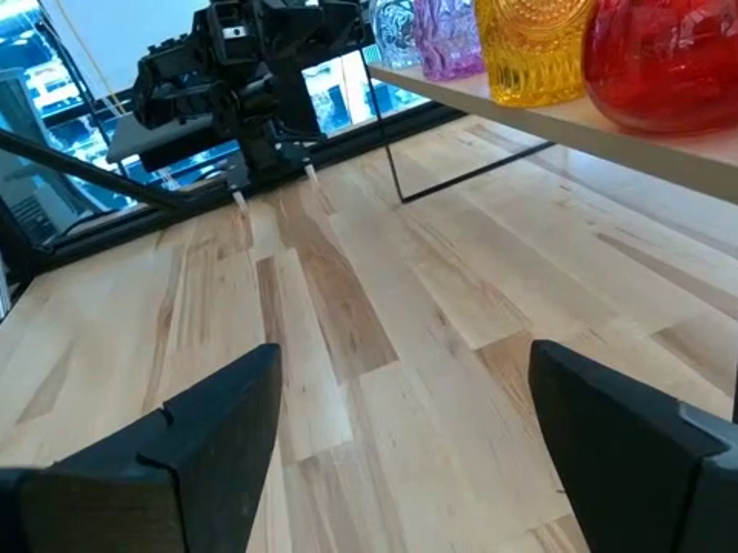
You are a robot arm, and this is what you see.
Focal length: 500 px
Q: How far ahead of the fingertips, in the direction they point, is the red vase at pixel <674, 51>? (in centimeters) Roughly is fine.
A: 6 centimeters.
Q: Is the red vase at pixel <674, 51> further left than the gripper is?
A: No.
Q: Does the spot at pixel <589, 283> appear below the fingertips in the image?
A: No.
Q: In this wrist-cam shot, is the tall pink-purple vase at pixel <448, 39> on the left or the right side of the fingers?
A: Right.
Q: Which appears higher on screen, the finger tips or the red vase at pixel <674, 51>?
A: The red vase at pixel <674, 51>.
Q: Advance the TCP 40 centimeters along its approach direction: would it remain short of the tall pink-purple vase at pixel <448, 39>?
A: No.
